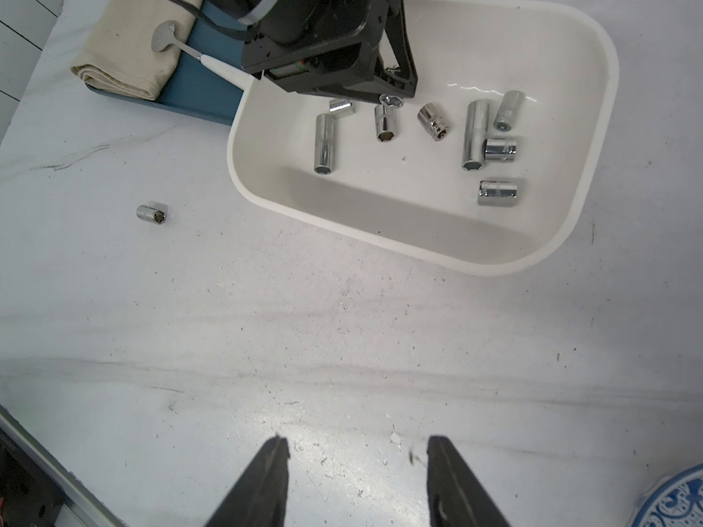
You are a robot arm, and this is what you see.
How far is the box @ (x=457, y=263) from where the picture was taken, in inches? 7.4 inches
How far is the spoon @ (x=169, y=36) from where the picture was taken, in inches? 14.7 inches
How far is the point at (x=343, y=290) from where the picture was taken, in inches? 10.8 inches
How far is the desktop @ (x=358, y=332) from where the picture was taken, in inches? 10.4 inches
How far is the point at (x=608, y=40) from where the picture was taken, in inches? 7.3 inches
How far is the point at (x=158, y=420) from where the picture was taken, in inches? 12.1 inches
